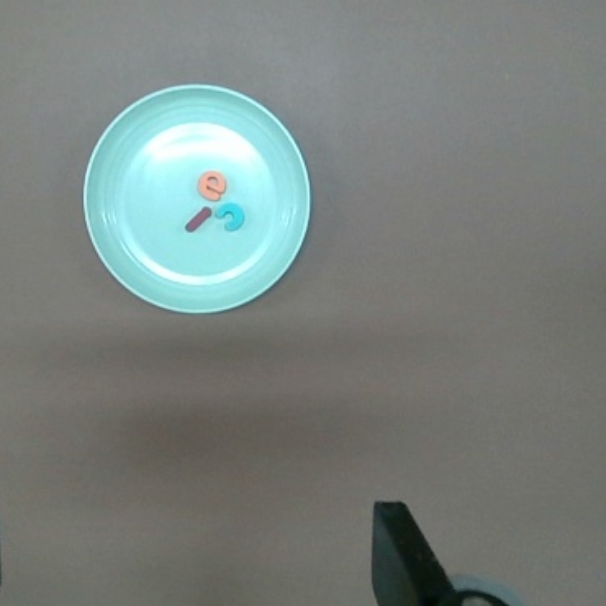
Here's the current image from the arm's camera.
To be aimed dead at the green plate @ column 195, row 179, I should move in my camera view up.
